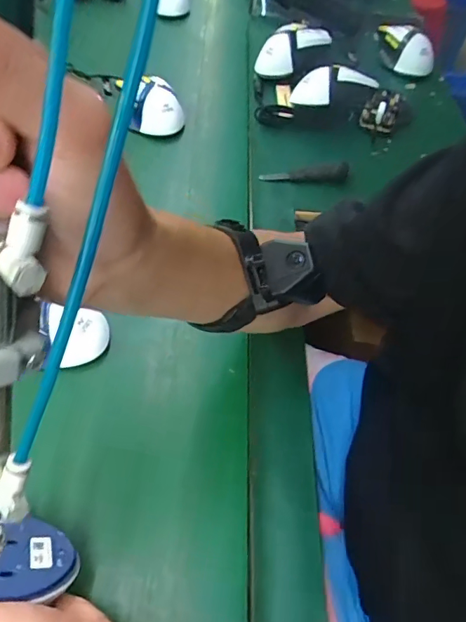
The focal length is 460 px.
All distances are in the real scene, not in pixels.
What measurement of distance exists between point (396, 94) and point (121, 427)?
584mm

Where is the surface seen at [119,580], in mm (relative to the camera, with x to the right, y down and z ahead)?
(-83, 197, 336)

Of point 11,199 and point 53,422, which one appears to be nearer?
point 11,199

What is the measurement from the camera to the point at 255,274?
283 mm

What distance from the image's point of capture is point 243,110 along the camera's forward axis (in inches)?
42.64

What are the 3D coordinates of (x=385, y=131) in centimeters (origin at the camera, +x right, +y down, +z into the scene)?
(20.6, -24.2, 62.4)

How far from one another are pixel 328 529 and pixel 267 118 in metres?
0.556

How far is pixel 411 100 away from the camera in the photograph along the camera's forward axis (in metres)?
0.664

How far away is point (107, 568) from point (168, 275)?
0.251 meters

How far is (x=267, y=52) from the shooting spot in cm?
66.9

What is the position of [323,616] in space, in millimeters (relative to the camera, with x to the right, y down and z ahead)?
(65, 217, 328)

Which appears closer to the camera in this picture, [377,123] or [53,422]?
[53,422]

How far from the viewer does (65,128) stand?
130mm

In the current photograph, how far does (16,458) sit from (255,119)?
21.59 inches

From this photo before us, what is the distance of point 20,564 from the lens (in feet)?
0.922

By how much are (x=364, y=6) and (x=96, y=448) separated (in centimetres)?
85.3

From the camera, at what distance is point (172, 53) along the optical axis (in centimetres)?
81.6

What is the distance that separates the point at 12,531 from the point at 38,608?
0.058 metres

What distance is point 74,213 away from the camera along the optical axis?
5.82 inches

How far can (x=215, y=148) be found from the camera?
1.154 metres

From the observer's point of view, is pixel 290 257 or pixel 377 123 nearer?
pixel 290 257

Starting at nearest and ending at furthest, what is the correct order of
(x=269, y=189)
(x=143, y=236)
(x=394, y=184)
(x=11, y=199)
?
(x=11, y=199) → (x=143, y=236) → (x=394, y=184) → (x=269, y=189)

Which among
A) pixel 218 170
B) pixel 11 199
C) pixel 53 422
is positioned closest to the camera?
pixel 11 199
